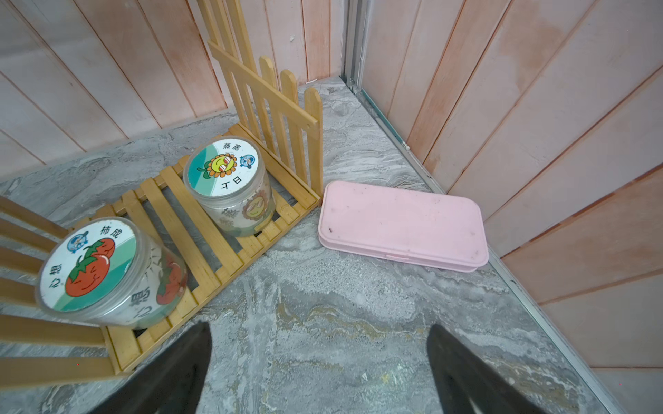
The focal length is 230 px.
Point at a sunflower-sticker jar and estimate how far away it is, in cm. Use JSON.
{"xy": [226, 180], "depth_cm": 23.9}
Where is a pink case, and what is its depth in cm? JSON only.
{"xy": [406, 226], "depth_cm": 29.2}
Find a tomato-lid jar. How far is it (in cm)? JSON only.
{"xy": [114, 278], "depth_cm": 19.2}
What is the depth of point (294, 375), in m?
0.245
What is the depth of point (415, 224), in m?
0.293
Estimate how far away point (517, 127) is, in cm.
27.1
